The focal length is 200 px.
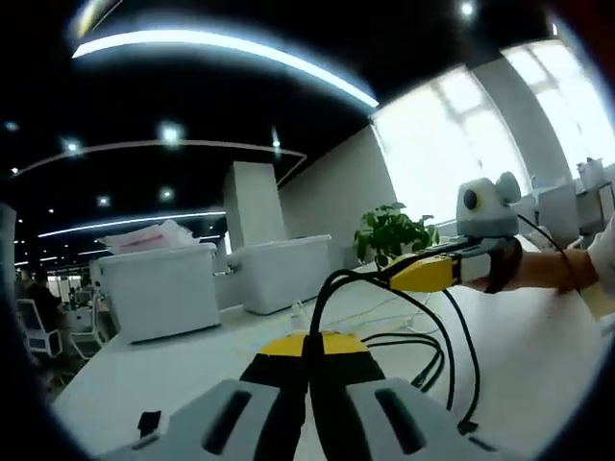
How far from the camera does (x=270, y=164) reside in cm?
344.7

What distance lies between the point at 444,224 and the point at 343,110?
7.248 feet

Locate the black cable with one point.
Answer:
(439,350)

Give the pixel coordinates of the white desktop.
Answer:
[539,346]

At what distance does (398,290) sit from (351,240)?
3.116 m

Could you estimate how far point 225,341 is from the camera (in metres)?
0.437

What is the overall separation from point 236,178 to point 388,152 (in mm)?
2342

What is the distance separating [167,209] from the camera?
4.088 m

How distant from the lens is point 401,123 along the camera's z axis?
2.374 m

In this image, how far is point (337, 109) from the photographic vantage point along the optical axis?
2680 mm

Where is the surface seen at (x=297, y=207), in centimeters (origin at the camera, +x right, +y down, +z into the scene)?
(-35.7, -56.8, 429.1)

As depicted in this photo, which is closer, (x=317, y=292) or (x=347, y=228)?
(x=317, y=292)

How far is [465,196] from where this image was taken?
0.184 m

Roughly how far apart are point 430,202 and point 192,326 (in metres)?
2.637

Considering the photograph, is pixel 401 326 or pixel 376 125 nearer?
pixel 401 326

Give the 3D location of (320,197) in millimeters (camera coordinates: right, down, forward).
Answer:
(116, -689, 3713)

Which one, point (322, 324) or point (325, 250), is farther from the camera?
point (325, 250)

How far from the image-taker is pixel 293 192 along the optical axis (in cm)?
437.6

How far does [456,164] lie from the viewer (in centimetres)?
191.4
